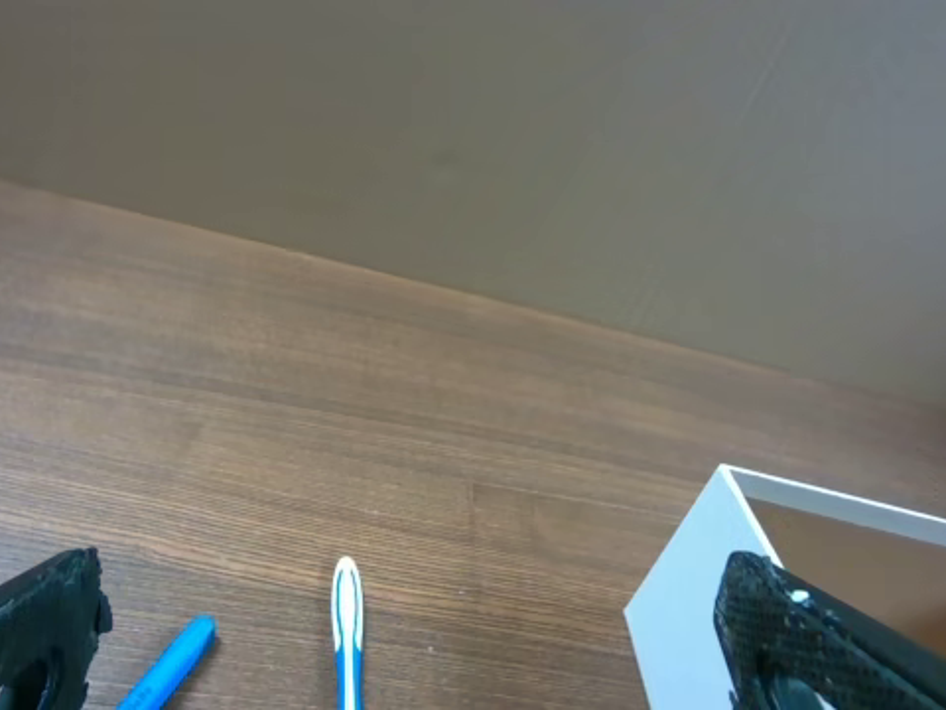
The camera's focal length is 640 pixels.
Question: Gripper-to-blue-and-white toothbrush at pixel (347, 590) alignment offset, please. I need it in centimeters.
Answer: left: 2.9, then down: 15.0

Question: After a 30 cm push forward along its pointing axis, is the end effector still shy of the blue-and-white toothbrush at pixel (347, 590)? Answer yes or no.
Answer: No

